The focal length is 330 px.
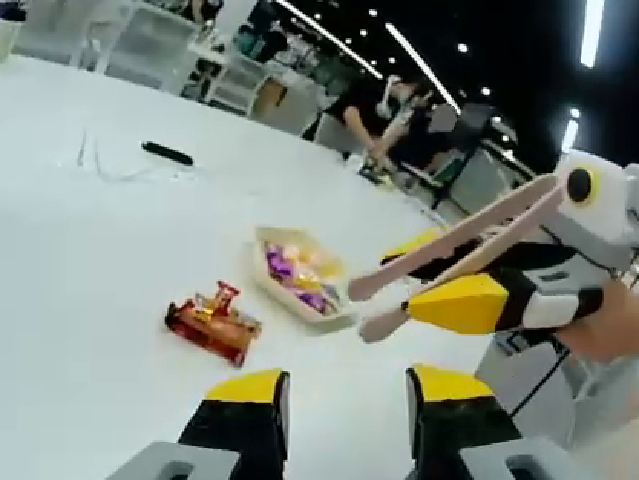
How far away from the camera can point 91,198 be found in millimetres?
377

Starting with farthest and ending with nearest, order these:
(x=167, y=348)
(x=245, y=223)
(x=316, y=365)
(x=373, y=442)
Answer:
1. (x=245, y=223)
2. (x=316, y=365)
3. (x=373, y=442)
4. (x=167, y=348)

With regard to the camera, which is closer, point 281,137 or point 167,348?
point 167,348

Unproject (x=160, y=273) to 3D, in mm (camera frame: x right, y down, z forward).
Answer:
(-196, 43, 364)

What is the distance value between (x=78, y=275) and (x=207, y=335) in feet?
0.522

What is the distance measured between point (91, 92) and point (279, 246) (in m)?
0.649

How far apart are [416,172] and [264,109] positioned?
2.448 m

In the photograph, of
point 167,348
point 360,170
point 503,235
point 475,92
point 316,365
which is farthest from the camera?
point 475,92

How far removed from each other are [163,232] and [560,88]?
440.7cm

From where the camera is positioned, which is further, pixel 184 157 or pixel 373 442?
pixel 184 157

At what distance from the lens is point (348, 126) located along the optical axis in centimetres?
167.5

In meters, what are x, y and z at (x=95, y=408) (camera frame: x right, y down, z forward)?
(-0.185, 0.140, 0.192)

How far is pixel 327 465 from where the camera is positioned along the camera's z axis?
0.881ft

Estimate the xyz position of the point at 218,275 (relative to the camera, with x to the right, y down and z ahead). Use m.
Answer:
(-0.138, 0.049, 0.428)

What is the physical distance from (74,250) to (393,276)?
1.141 feet

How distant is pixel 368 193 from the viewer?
129.3cm

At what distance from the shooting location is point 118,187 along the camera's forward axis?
434 millimetres

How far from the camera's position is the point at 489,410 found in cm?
7.1

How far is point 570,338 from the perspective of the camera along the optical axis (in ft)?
0.624

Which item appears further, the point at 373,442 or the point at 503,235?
the point at 373,442

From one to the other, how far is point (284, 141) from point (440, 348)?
3.200ft

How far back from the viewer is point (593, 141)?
3.110 metres

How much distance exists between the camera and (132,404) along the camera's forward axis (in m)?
0.219
